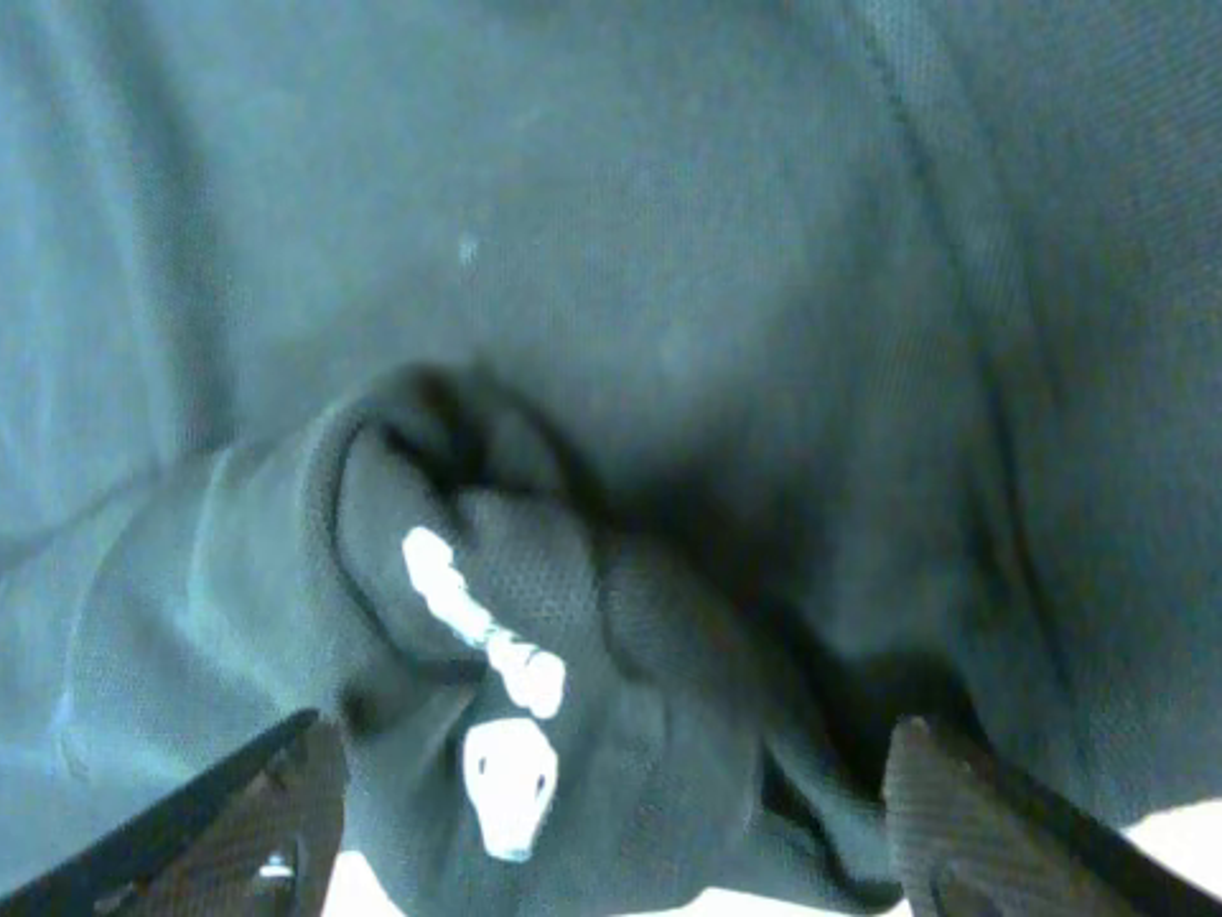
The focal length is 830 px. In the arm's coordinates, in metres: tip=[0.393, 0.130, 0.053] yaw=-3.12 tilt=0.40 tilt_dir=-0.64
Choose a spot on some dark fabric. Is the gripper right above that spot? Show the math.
Dark fabric: at (935, 281)
Going straight down, the gripper lands at: (665, 675)
Offset right in the picture ≈ 0.033 m
Offset up in the picture ≈ 0.055 m
Picture right, in the arm's axes = (cos(yaw), sin(yaw)) = (cos(-3.12), sin(-3.12)) = (-1.000, -0.022)
Picture up, in the arm's axes = (-sin(yaw), cos(yaw)) = (0.022, -1.000)
Move = offset right × picture right + offset up × picture up = 0.033 × (-1.000, -0.022) + 0.055 × (0.022, -1.000) = (-0.032, -0.056) m
Goal = tip + move = (0.393, 0.130) + (-0.032, -0.056) = (0.361, 0.074) m
Length of the move = √((-0.032)² + (-0.056)²) = 0.064 m
Lined up (within 0.02 m)? 0.064 ≥ 0.02, so no
